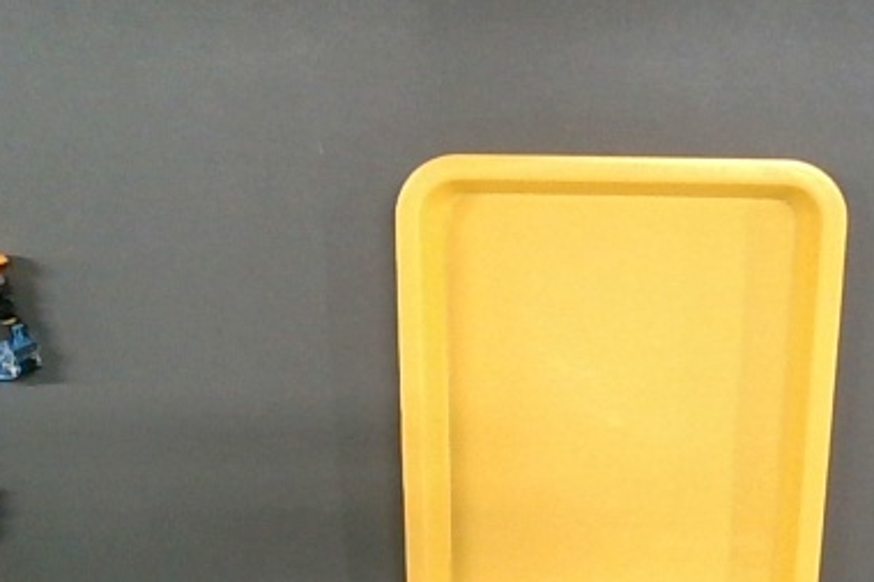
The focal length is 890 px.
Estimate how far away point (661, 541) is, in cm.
59.3
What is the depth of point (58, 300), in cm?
57.4
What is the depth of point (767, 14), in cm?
52.2
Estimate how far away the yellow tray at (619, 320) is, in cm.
54.9
